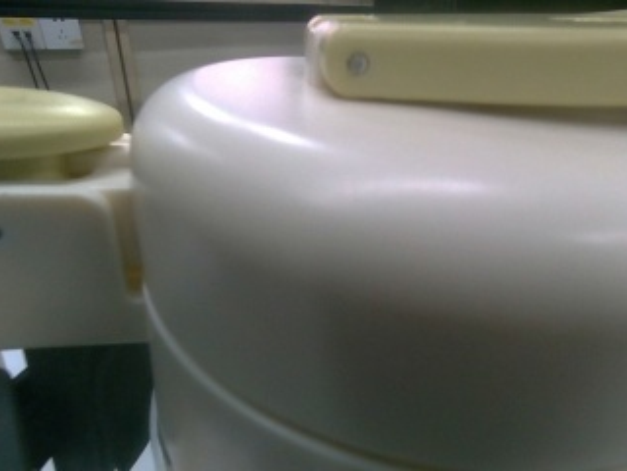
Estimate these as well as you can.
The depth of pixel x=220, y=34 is 134.1cm.
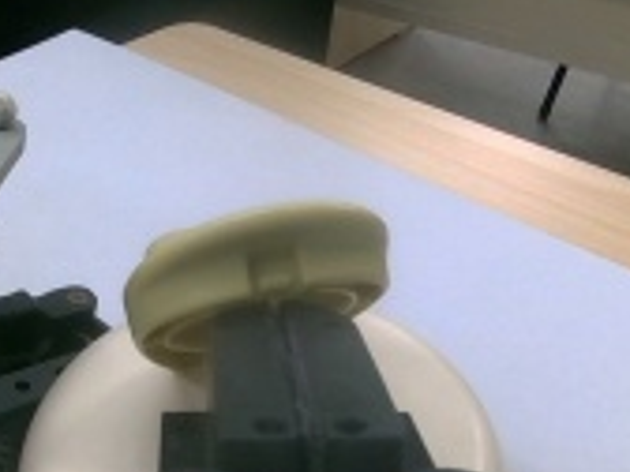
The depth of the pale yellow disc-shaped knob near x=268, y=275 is 10.5cm.
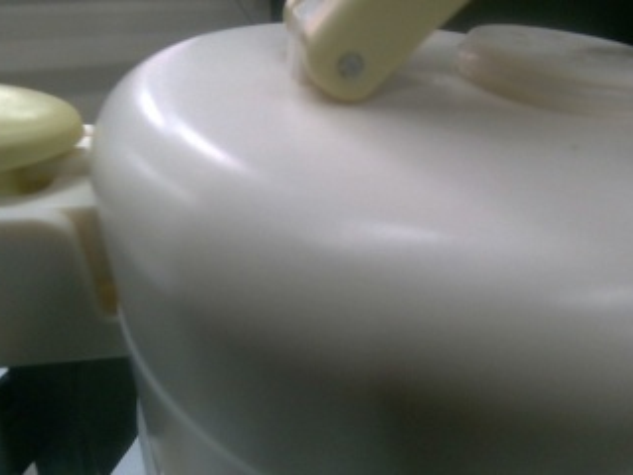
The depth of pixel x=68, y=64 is 117.8cm.
